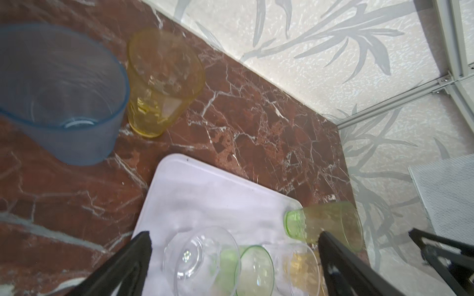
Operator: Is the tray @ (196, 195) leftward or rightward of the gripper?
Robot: Left
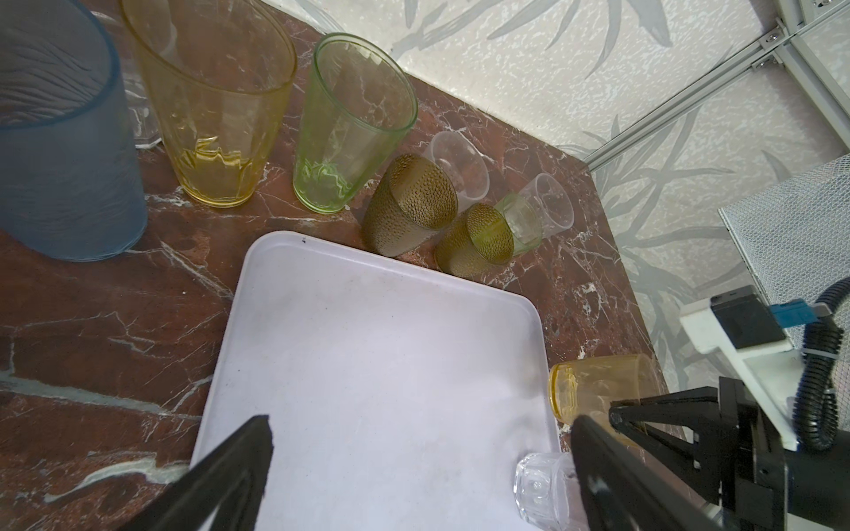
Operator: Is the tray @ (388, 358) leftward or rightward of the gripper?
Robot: Left
